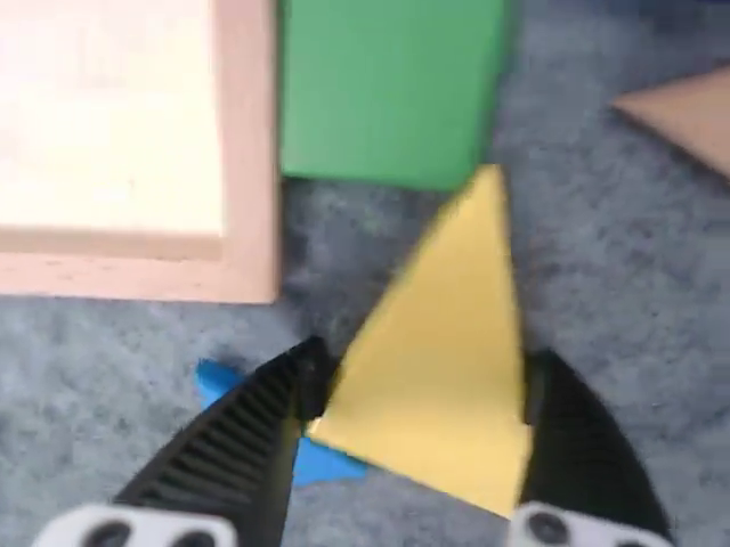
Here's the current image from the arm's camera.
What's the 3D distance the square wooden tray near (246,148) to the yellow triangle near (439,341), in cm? 5 centimetres
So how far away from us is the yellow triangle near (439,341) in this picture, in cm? 11 centimetres
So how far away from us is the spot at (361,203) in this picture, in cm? 10 centimetres
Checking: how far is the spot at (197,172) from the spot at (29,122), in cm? 3 centimetres
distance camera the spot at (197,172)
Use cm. 10 centimetres
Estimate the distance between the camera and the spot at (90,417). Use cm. 13 centimetres
